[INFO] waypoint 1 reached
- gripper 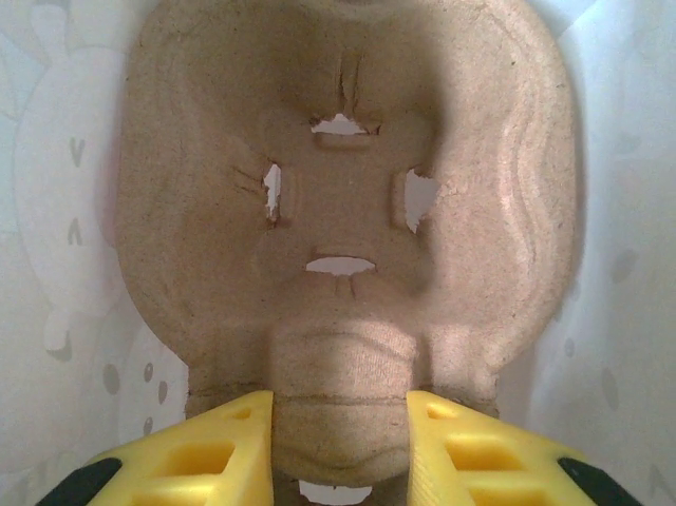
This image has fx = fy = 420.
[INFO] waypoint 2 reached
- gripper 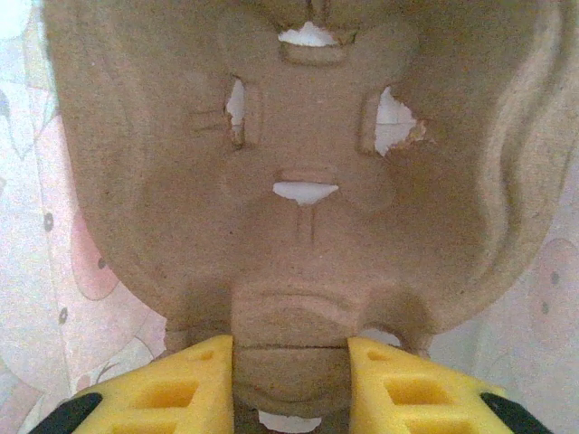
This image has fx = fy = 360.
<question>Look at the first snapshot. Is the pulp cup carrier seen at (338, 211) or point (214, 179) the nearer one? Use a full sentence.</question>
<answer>Between the pulp cup carrier seen at (338, 211) and point (214, 179), the one that comes first in depth is point (214, 179).</answer>
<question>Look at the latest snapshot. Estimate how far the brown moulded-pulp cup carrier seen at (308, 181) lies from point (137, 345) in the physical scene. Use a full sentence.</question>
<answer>In the real scene, point (137, 345) and the brown moulded-pulp cup carrier seen at (308, 181) are separated by 0.097 m, point to point.</answer>
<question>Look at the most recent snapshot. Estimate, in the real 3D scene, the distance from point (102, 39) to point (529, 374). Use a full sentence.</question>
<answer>The actual distance between point (102, 39) and point (529, 374) is close to 0.182 m.</answer>
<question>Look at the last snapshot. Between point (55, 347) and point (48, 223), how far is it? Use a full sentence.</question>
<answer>A string stretched from point (48, 223) to point (55, 347) would measure 0.057 m.</answer>
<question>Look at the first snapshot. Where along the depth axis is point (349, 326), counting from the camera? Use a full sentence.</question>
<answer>The image puts point (349, 326) at a depth of 0.091 m.</answer>
